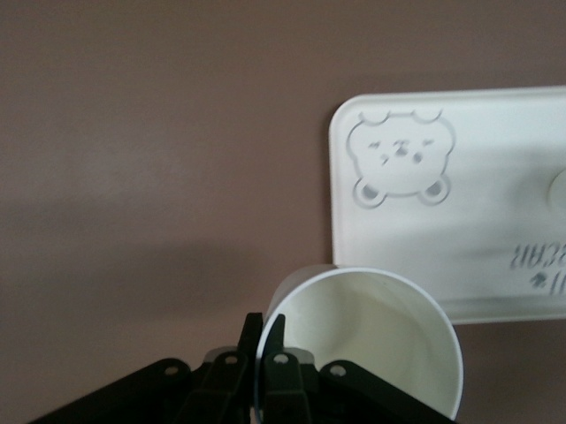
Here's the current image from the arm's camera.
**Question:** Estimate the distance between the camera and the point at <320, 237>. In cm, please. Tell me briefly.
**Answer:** 33.4 cm or so.

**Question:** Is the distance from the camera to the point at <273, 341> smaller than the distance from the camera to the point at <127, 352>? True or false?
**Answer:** True

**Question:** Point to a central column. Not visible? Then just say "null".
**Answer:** null

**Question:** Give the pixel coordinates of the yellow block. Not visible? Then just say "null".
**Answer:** null

